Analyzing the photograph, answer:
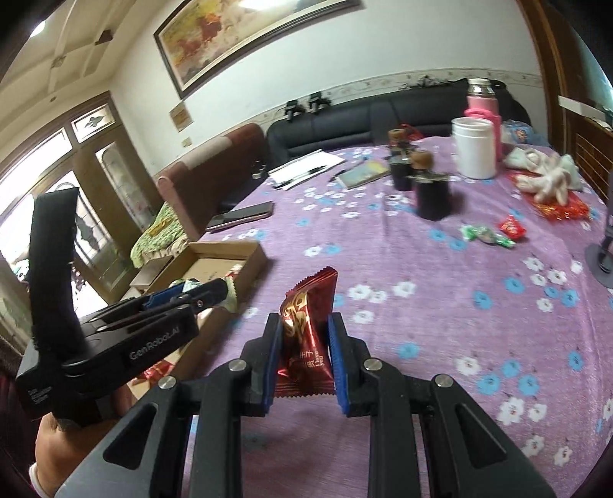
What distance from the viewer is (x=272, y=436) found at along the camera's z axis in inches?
6.38

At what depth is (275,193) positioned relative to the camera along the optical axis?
59.5 centimetres

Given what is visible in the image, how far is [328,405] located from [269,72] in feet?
6.700

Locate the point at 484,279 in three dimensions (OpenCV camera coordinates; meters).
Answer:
(0.196, 0.023, 0.202)

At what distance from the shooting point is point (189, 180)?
1.280 m

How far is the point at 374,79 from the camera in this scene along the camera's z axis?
121.3 cm

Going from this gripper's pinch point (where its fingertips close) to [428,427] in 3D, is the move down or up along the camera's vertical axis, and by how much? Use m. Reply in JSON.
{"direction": "down", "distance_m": 0.021}

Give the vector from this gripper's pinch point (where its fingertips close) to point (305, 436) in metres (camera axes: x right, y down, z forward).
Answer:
(0.000, 0.112, 0.026)

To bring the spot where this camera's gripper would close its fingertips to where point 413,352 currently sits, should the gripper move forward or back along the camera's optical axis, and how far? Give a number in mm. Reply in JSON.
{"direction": "forward", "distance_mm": 53}

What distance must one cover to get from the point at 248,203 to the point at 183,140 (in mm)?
2349

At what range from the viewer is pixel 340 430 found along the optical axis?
0.152 m

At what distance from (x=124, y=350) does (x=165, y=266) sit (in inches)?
56.72

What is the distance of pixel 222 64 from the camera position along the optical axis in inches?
56.63

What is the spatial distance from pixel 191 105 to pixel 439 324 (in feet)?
8.714

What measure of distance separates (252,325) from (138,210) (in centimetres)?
339.3

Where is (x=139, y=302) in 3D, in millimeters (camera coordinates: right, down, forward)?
(-140, 38, 161)

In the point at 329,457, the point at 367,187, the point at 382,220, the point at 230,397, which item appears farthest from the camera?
the point at 367,187

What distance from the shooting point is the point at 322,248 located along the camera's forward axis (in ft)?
1.138

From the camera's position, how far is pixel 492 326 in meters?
0.162

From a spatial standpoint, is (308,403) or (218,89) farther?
(218,89)

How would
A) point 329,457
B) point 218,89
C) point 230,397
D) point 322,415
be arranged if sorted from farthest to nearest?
point 218,89 → point 322,415 → point 329,457 → point 230,397

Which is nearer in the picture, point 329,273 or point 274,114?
point 329,273

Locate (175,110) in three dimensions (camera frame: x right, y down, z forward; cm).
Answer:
(-143.9, -162.7, 194.0)

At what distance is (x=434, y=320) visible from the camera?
0.197 metres

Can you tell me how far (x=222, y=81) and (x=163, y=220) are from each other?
1.635 metres

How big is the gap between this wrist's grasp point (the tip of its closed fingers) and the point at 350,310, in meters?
0.128

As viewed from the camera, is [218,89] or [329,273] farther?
[218,89]
